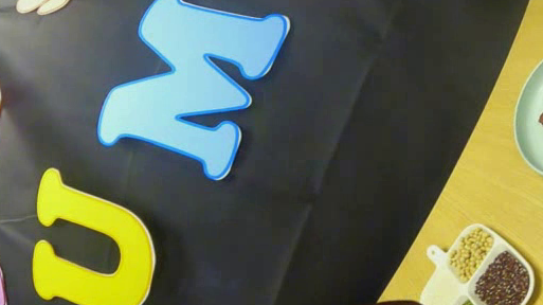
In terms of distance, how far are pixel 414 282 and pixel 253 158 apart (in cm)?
35.6

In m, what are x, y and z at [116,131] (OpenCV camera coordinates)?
(-0.301, -0.060, 0.620)

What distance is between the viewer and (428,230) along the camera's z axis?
0.484 meters

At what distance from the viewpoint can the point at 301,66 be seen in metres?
0.575

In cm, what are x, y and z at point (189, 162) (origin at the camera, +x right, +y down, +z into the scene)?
(-14.8, 1.6, 61.1)

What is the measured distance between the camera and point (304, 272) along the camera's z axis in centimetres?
59.6

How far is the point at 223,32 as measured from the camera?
0.588 metres

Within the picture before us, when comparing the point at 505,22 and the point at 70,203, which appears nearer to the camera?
the point at 505,22

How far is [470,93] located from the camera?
0.531m

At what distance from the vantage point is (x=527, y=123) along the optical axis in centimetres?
32.2

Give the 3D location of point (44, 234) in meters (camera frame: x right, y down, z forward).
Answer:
(-0.529, 0.169, 0.638)

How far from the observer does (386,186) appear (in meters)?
0.573

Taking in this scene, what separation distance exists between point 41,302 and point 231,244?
1.849 feet

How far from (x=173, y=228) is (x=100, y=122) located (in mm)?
283

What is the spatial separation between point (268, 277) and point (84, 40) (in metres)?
0.688

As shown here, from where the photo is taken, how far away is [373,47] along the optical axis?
552 mm

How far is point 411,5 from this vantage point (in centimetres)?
52.5

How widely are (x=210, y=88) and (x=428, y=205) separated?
0.460 m

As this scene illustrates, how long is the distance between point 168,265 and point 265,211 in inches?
9.09
